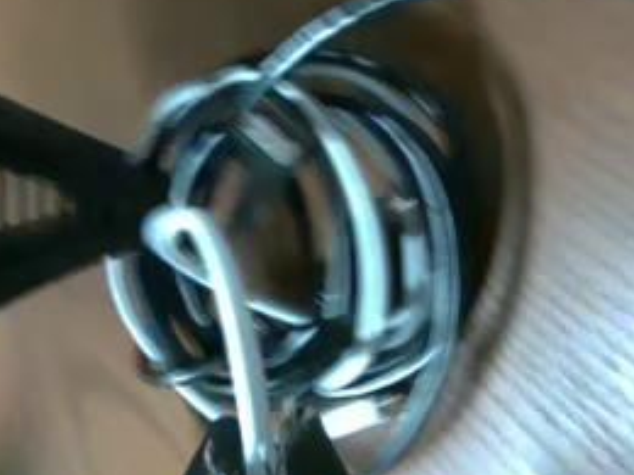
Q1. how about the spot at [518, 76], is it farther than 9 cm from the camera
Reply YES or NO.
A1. YES

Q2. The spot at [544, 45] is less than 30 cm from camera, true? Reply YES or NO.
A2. YES

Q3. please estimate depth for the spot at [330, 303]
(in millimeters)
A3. Depth: 173 mm.

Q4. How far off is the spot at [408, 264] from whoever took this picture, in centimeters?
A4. 16.2 cm from the camera.

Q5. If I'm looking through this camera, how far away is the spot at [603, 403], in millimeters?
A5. 151 mm from the camera.

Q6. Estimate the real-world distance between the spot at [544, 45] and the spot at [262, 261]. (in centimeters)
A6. That's roughly 9.2 cm.

